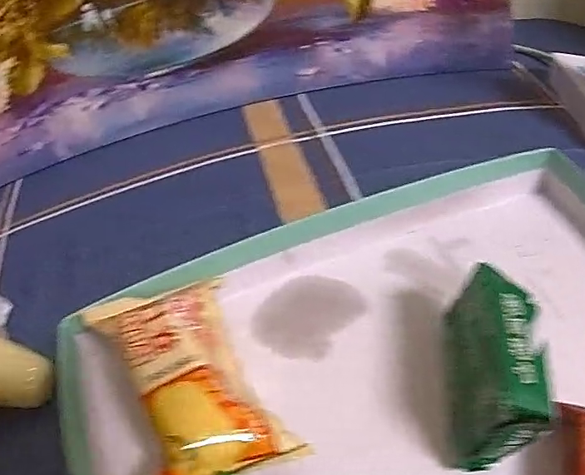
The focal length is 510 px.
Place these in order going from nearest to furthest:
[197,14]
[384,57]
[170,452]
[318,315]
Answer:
[170,452]
[318,315]
[197,14]
[384,57]

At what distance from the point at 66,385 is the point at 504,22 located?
42.5 centimetres

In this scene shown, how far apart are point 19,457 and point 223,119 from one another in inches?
11.03

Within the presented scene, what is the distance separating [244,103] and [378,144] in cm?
11.7

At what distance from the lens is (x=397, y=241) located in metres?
0.272

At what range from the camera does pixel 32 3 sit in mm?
317

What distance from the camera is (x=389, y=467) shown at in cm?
18.8

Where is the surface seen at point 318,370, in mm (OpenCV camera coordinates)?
(12, 59, 223)

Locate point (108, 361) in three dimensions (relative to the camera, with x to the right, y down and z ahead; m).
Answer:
(-0.089, 0.058, 0.231)

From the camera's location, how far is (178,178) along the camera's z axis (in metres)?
0.342

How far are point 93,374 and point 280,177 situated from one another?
16.9cm

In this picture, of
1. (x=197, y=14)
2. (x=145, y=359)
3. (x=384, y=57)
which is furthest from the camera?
(x=384, y=57)

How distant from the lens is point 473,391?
0.179m

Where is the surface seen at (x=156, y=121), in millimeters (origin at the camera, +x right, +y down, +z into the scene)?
(-102, -96, 391)

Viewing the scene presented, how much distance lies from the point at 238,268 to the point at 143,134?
19.8 cm

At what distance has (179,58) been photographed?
36.8cm

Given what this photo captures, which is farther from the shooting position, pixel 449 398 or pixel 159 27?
pixel 159 27

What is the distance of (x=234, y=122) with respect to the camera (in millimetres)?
383

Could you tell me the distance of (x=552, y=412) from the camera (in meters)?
0.154

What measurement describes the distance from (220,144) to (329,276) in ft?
0.499

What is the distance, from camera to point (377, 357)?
22.5cm

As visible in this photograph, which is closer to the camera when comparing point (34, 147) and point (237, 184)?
point (237, 184)
